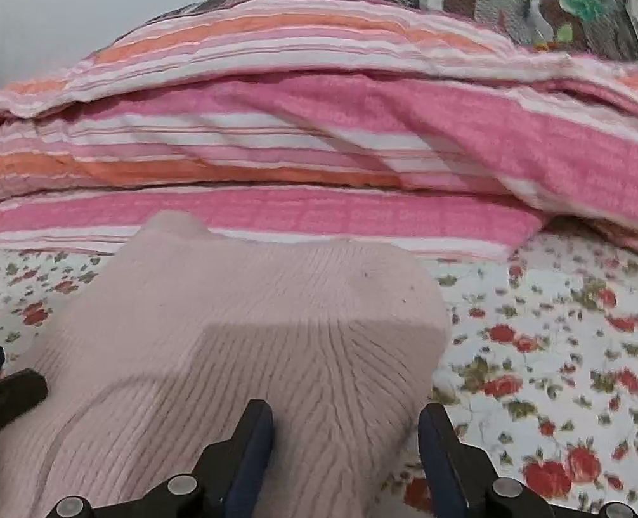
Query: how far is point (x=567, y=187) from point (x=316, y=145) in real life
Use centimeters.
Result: ~22.3 cm
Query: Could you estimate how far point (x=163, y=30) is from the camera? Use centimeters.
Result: ~38.6 cm
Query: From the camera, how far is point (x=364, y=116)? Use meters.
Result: ~0.315 m
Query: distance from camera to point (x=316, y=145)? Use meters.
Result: ~0.344 m
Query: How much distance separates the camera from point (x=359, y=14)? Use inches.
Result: ~13.5 in
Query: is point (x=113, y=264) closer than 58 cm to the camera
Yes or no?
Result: yes
